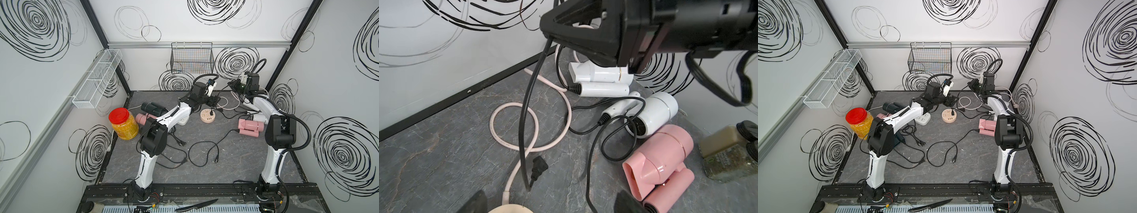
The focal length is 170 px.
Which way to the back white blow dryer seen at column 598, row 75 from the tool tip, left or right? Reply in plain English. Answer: Hmm, right.
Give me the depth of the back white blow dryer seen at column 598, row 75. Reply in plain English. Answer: Roughly 42.7 cm.
